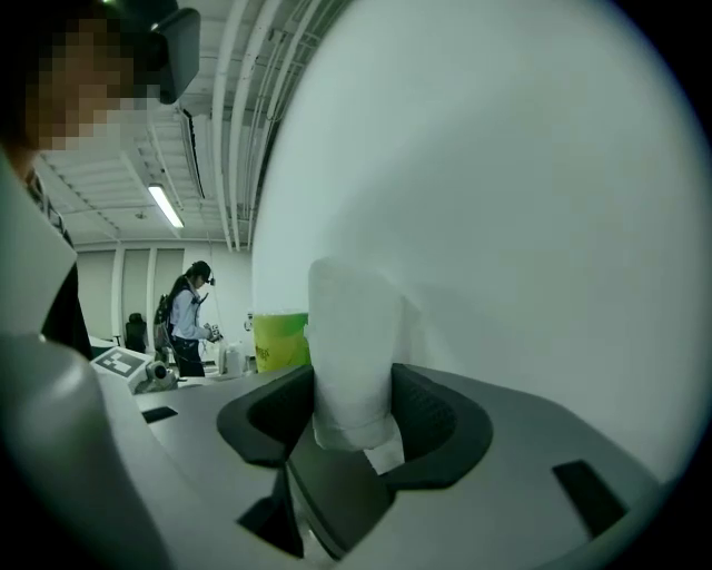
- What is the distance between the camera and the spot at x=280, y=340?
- Approximately 15.6 centimeters.
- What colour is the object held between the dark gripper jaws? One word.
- White
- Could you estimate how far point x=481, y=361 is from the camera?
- Approximately 7.2 centimeters.
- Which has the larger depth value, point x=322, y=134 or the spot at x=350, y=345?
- Point x=322, y=134.
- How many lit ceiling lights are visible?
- There is one lit ceiling light.
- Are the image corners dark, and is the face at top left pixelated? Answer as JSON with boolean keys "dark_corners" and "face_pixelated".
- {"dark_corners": true, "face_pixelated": true}
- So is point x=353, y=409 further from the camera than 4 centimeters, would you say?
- Yes.
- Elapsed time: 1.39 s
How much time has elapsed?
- 1.39 seconds
